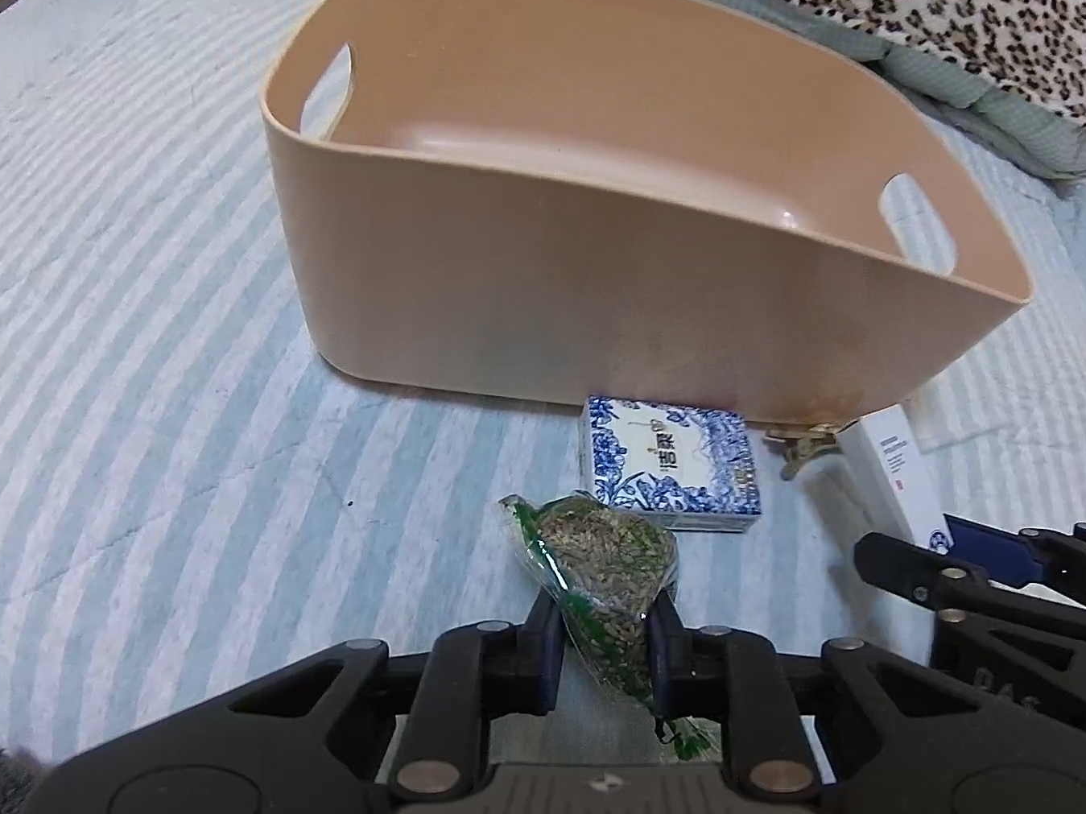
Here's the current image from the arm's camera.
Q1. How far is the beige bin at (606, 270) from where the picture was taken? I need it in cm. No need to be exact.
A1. The range from the camera to the beige bin at (606, 270) is 16 cm.

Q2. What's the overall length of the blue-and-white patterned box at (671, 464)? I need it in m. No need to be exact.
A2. From one end to the other, the blue-and-white patterned box at (671, 464) is roughly 0.06 m.

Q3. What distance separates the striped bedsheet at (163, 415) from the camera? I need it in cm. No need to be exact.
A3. The striped bedsheet at (163, 415) sits 18 cm from the camera.

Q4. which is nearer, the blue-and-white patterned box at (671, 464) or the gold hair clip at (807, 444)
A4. In the comparison between the blue-and-white patterned box at (671, 464) and the gold hair clip at (807, 444), the closer to the camera is the blue-and-white patterned box.

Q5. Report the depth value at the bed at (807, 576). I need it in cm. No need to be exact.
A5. The bed at (807, 576) sits 22 cm from the camera.

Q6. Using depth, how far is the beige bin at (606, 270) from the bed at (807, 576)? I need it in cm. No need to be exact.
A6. Straight-line distance, the beige bin at (606, 270) to the bed at (807, 576): 14 cm.

